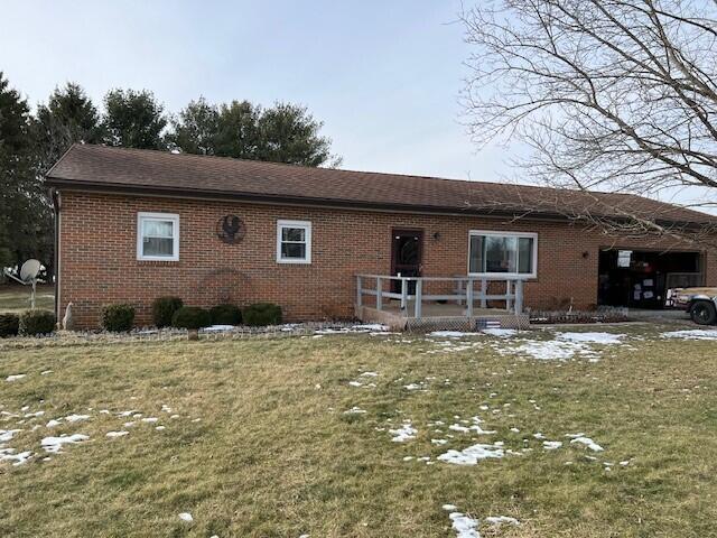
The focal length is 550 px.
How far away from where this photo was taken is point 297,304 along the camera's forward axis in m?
12.8

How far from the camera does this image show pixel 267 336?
9.95 metres

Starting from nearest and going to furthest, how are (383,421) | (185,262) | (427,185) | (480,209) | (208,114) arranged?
(383,421) → (185,262) → (480,209) → (427,185) → (208,114)

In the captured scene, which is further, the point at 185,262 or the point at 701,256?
the point at 701,256

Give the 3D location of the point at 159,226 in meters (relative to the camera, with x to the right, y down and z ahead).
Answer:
(-4.24, -0.90, 11.64)

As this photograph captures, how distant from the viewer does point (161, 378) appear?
6656mm

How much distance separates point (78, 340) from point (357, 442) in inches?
265

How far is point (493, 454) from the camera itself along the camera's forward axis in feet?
14.1

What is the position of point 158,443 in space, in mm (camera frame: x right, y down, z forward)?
(-1650, 1437, 4508)

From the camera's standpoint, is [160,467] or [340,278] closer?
[160,467]

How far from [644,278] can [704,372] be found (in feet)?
39.6

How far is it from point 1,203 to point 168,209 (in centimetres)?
2355

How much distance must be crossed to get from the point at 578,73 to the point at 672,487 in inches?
177

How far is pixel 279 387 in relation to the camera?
20.7ft

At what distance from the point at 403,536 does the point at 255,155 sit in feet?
110

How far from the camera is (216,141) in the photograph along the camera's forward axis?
34.0 m

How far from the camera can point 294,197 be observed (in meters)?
12.3

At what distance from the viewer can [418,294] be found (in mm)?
10891

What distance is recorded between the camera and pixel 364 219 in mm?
13445

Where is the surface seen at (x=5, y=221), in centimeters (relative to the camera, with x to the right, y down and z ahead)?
(-1918, -258, 2966)

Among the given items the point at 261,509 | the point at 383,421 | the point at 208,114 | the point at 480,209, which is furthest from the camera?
the point at 208,114

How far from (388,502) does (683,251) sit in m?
17.7

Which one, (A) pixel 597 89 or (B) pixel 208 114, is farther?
(B) pixel 208 114
